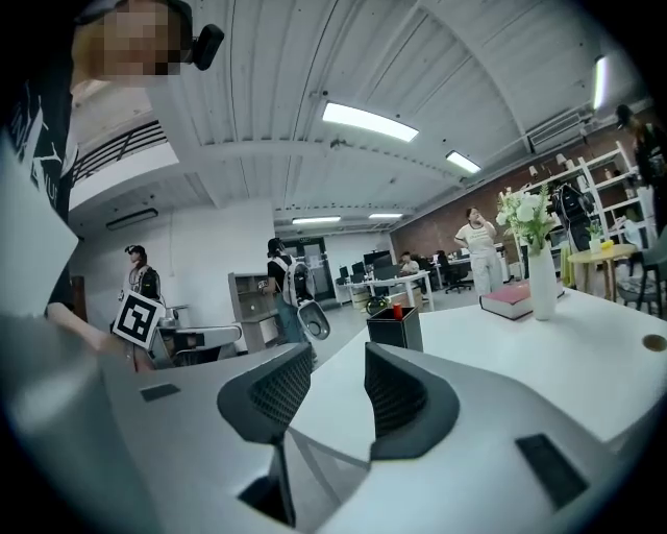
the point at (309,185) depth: 286.6 cm
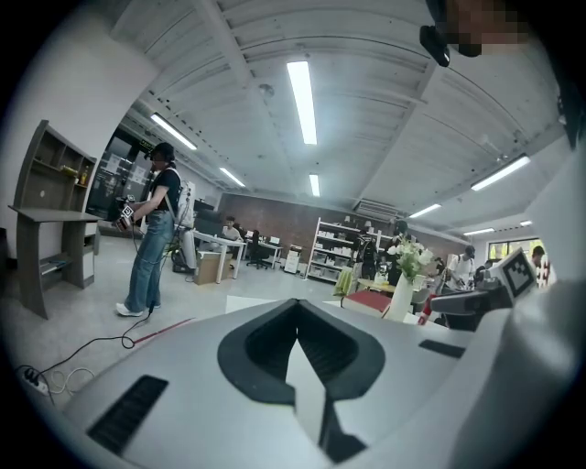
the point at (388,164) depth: 225.7 cm
